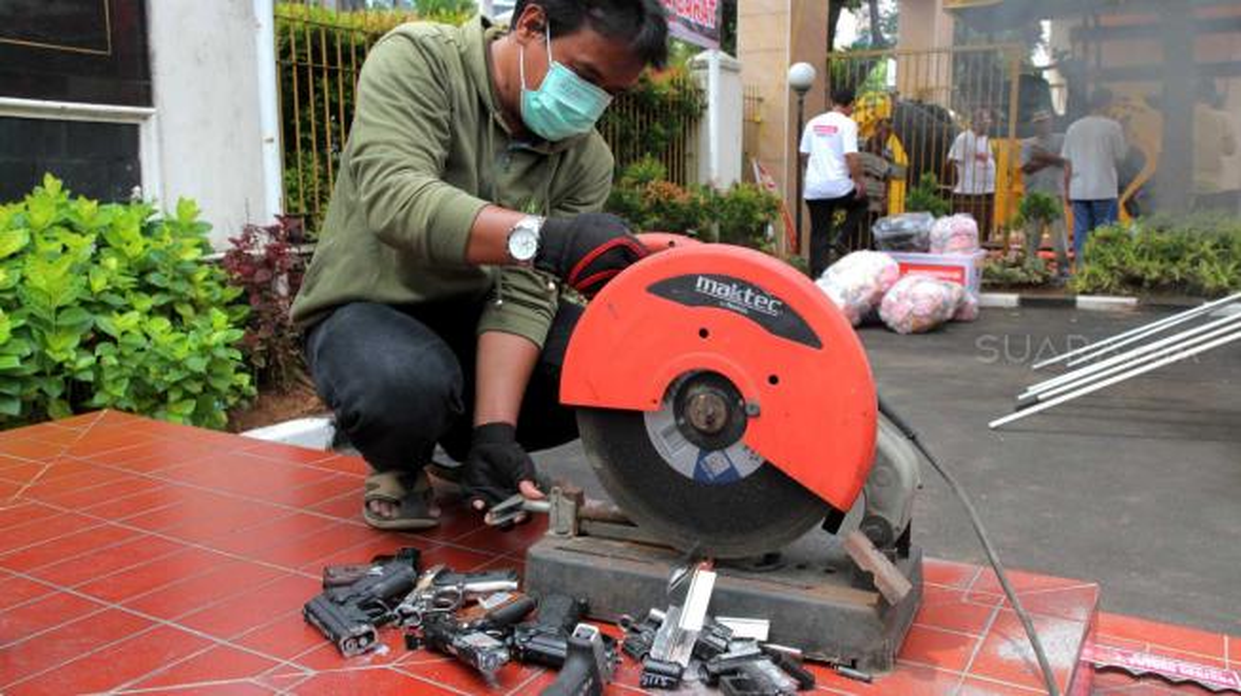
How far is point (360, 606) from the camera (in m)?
1.852
